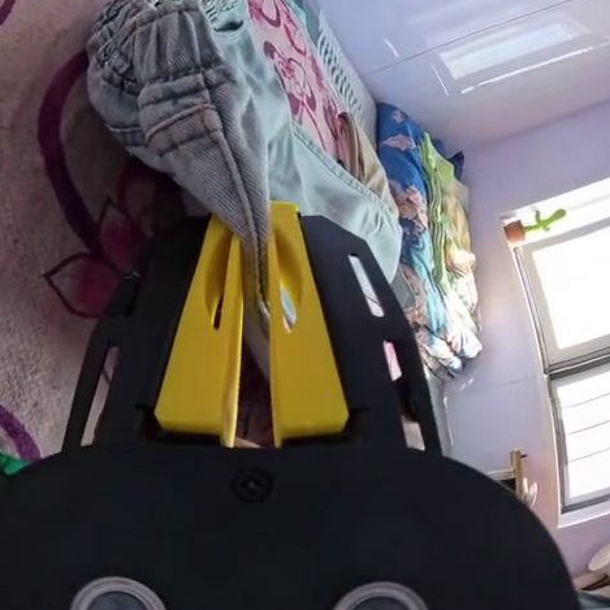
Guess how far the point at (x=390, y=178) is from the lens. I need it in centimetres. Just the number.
159.5
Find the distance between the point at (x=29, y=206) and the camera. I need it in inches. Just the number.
8.2
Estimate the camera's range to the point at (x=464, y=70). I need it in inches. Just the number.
68.7
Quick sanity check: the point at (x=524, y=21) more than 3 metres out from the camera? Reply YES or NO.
NO
